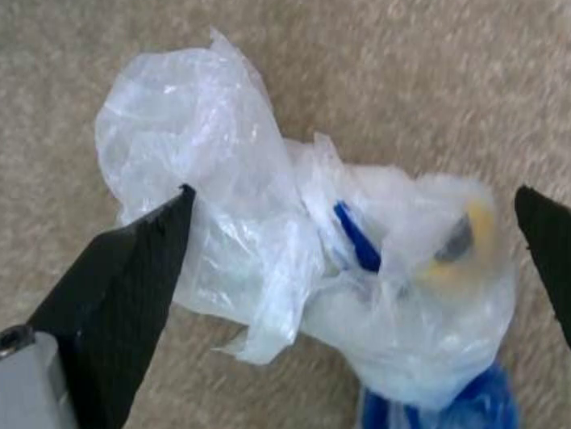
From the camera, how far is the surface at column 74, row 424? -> Looks like 75 millimeters.
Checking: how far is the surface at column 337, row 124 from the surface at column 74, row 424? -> Roughly 134 millimeters.
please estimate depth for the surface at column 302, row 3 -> 190 millimeters, roughly.
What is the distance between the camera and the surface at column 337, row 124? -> Approximately 178 millimeters.
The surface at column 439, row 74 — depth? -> The surface at column 439, row 74 sits about 181 millimeters away.
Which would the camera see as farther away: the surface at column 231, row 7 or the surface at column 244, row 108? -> The surface at column 231, row 7 sits farther back.
